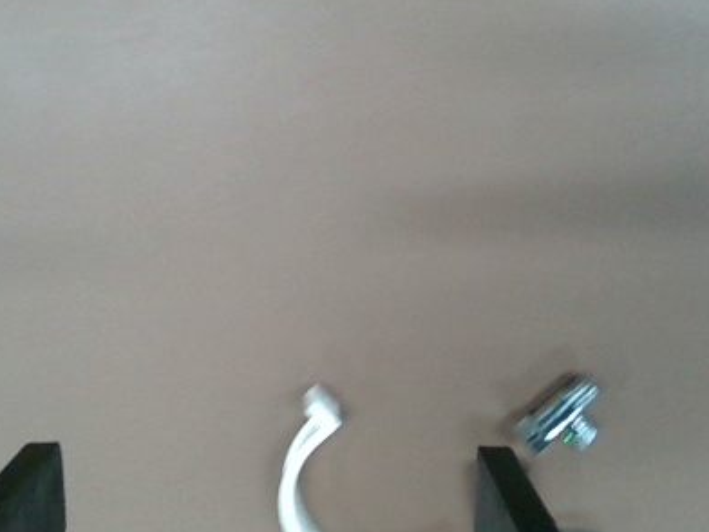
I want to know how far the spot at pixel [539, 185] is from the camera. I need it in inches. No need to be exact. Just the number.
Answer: 18
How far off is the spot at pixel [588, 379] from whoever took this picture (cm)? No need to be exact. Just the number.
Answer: 49
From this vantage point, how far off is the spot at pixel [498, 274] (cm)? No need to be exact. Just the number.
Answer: 47
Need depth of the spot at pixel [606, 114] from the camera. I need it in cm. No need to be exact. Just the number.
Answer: 44
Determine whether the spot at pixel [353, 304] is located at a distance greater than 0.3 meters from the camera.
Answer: yes
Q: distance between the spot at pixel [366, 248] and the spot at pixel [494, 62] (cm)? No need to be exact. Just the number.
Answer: 14
